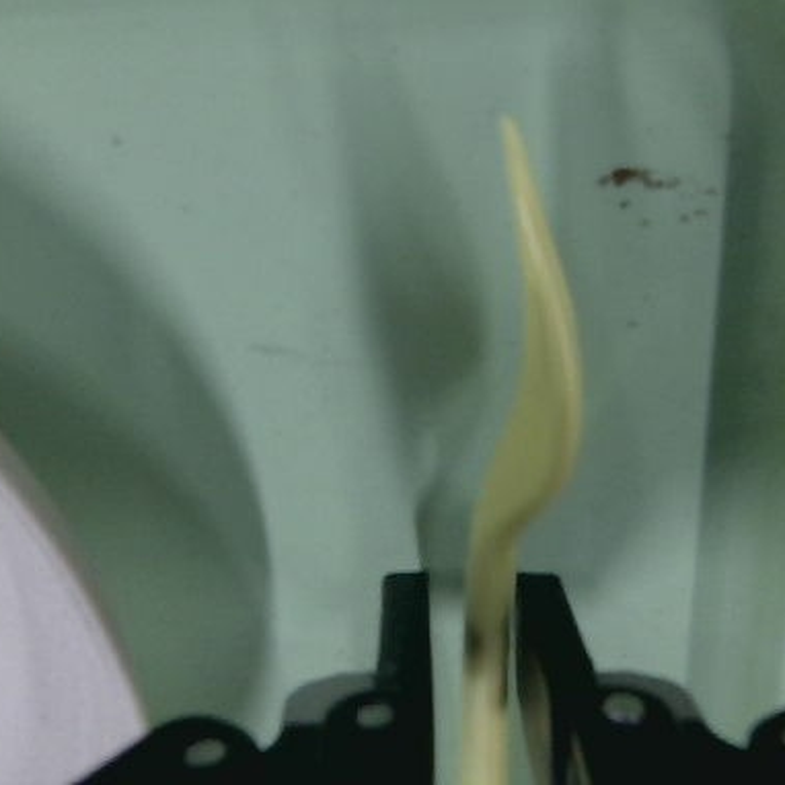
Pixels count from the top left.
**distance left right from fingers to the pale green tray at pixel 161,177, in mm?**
left: 47 mm

